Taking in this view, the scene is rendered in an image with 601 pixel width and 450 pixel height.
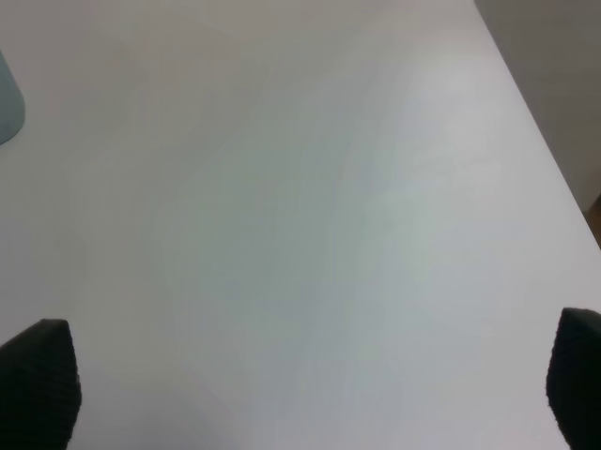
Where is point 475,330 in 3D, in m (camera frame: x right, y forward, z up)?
(0.112, 0.360, -0.064)

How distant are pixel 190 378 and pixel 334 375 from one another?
3.39 inches

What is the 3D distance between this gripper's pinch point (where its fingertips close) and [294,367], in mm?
229

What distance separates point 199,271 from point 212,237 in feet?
0.097

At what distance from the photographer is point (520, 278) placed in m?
0.384

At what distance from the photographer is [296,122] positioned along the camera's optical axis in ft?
1.565

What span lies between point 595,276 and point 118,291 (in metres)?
0.319

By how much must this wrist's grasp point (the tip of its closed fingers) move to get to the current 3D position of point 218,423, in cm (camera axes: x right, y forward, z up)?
(-5.0, 20.1, -7.9)

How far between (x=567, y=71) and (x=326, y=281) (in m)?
0.801

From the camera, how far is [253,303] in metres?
0.369

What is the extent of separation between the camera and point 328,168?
0.445m

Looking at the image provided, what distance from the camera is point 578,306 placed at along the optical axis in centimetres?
37.2

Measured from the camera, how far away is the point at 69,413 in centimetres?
11.5

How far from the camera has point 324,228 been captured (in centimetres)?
40.8

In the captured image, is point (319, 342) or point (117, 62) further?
point (117, 62)

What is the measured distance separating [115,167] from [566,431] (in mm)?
390

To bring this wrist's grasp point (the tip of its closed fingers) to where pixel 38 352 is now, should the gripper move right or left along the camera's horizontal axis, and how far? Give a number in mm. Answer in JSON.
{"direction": "left", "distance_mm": 51}

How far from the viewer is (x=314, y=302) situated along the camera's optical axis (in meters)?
0.370

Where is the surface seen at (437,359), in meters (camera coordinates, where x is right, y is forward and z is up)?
(0.085, 0.347, -0.080)

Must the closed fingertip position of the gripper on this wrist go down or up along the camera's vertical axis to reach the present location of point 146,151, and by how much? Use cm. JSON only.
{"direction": "up", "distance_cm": 9.2}

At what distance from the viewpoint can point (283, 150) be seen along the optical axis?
1.498 feet

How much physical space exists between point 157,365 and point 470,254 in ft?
0.724

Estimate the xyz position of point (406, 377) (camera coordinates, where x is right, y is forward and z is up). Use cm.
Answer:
(6.4, 34.0, -8.9)

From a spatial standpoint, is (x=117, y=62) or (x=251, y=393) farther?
(x=117, y=62)
